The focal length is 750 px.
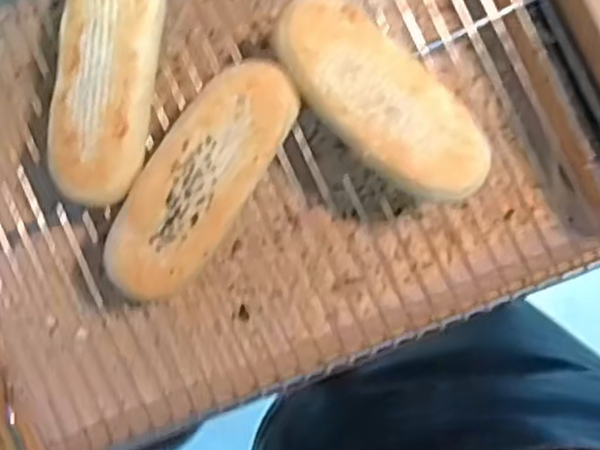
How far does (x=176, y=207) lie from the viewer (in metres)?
0.424

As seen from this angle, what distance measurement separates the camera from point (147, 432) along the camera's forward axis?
0.476 m

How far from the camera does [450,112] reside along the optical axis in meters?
0.420

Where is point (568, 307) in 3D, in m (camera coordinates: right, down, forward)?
(0.464, 0.138, 1.469)

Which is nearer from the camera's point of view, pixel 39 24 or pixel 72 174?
pixel 72 174

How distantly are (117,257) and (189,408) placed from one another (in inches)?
4.25

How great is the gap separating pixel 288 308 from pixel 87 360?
143mm

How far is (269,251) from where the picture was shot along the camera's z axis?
1.669 ft

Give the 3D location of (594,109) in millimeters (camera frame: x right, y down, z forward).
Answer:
(163, -67, 455)

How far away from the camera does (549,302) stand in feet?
4.808

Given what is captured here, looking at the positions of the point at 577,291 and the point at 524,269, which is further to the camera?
the point at 577,291

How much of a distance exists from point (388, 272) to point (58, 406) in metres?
0.236

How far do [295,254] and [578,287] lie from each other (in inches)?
42.22

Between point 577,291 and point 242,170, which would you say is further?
point 577,291

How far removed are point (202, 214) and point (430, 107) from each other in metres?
0.137

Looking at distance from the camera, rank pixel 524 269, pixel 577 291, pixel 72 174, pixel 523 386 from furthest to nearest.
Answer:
1. pixel 577 291
2. pixel 523 386
3. pixel 524 269
4. pixel 72 174

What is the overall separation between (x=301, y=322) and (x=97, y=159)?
0.616 ft

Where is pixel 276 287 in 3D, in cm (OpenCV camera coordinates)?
(-1.8, 4.1, 51.3)

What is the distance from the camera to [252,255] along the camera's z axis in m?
0.506

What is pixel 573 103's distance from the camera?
1.490ft

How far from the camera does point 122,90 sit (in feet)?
1.358

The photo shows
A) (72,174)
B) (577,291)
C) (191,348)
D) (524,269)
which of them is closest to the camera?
(72,174)

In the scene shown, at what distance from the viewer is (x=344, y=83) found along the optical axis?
0.411 metres
